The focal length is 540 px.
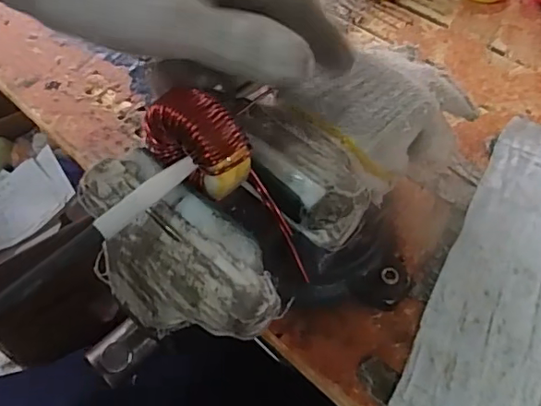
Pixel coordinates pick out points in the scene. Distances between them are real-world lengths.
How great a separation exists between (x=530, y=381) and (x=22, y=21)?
0.519 metres

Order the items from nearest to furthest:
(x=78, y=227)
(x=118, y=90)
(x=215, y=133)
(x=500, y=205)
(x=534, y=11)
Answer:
(x=215, y=133) < (x=500, y=205) < (x=118, y=90) < (x=534, y=11) < (x=78, y=227)

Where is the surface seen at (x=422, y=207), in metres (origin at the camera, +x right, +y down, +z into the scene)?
(0.109, 0.002, 0.391)

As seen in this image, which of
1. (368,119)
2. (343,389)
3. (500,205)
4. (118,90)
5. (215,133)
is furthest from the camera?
(118,90)

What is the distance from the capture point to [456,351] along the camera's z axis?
12.99 inches

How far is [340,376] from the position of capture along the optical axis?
0.324 metres

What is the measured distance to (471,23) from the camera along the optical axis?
526mm

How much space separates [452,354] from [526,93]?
25.6cm

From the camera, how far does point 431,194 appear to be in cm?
39.8

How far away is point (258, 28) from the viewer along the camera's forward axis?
0.230 metres

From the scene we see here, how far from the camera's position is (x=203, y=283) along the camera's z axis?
0.726ft

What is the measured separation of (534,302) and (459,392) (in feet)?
0.266

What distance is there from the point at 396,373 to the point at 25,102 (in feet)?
1.190

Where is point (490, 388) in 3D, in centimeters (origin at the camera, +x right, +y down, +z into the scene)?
(12.4, 10.4, 31.7)

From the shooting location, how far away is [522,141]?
42.5 cm

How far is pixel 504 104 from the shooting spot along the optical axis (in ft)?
1.494

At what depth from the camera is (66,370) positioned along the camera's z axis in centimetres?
48.3

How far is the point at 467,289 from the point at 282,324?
0.396 feet

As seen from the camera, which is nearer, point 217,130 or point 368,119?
point 217,130

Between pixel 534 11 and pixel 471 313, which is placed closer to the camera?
pixel 471 313

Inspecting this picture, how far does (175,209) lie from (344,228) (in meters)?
0.075

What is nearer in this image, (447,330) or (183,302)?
(183,302)

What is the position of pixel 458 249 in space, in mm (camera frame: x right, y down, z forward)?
(126, 30, 368)
